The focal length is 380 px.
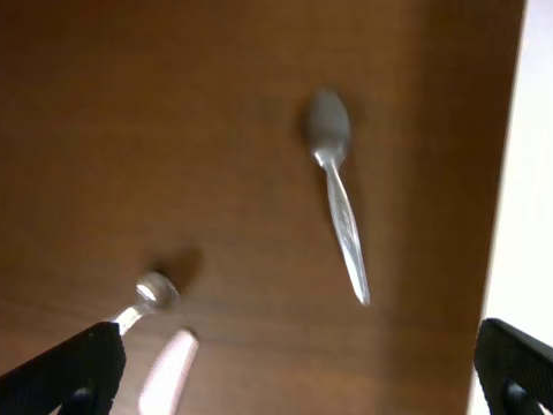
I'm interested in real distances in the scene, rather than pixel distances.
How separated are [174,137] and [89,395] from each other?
180mm

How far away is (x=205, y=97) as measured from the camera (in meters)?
0.23

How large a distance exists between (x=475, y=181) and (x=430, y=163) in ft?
0.09

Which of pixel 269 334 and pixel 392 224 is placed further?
pixel 269 334

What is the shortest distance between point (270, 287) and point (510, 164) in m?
0.16

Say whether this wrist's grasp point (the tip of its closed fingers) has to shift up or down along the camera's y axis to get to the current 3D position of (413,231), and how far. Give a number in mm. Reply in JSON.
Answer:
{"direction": "up", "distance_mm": 20}

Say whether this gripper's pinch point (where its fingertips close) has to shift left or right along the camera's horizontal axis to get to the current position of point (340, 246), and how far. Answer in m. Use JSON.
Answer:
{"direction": "right", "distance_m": 0.034}

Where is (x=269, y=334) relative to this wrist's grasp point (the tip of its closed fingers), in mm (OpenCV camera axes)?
(-10, 51, 154)

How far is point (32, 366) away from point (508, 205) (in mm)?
229

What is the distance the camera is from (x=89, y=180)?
0.26 metres

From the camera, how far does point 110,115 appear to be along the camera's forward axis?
0.25 metres

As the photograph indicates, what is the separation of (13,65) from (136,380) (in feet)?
0.75

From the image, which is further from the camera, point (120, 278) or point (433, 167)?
point (120, 278)

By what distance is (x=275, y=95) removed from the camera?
0.23 metres

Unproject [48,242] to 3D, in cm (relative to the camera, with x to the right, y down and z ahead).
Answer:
(-15.7, 2.4, 27.0)

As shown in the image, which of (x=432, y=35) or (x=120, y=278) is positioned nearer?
(x=432, y=35)

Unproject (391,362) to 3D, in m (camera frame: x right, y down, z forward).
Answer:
(0.074, 0.100, 0.236)

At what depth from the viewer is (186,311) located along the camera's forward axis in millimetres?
258

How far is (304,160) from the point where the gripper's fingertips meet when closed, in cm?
14.8

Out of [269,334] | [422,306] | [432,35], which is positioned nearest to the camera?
[432,35]

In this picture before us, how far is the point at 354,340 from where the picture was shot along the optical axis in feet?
0.78

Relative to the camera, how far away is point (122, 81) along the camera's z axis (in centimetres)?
24.3

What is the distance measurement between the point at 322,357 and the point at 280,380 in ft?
0.11

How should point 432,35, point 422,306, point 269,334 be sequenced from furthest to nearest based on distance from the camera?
point 269,334 → point 422,306 → point 432,35

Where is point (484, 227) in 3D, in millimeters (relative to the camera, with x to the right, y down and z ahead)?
(124, 12, 213)

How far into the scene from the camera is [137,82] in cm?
24.1

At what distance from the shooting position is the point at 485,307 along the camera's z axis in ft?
0.72
